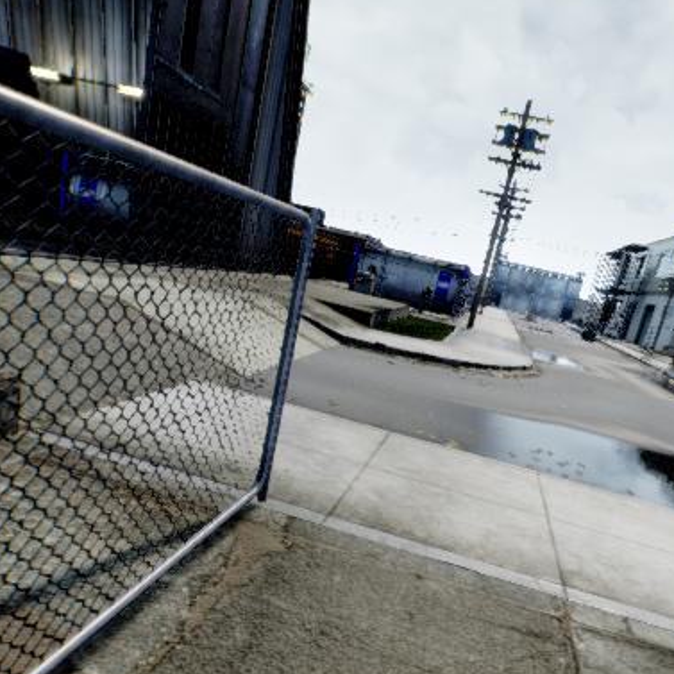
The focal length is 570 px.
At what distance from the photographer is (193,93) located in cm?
1752

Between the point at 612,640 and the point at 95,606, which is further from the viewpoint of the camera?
the point at 612,640

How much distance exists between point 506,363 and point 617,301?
50.4 metres

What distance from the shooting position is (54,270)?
1138 centimetres

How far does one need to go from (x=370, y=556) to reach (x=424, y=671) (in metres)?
1.13

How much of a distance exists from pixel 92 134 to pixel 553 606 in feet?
12.2

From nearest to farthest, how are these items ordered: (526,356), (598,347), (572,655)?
(572,655), (526,356), (598,347)

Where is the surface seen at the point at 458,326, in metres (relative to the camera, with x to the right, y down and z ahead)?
(5.81, -0.35, 26.74)

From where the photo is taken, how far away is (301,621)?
3.02m

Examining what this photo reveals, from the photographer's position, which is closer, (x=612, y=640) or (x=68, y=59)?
(x=612, y=640)

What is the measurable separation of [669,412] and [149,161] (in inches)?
660

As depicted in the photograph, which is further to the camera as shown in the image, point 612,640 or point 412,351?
point 412,351

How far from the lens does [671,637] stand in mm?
3485

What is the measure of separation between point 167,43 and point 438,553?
15632 mm

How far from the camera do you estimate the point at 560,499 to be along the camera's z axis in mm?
5774

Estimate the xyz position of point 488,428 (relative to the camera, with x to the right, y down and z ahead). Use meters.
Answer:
(2.53, 1.54, 9.12)

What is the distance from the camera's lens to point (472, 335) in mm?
23637

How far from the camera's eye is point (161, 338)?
29.2 feet

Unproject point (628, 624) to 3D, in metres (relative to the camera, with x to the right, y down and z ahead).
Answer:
(2.00, 1.98, 3.55)

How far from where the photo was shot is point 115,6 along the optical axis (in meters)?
25.5

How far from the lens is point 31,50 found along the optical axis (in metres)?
27.3

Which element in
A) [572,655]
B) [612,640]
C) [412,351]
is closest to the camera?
[572,655]

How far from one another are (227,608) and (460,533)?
2186mm
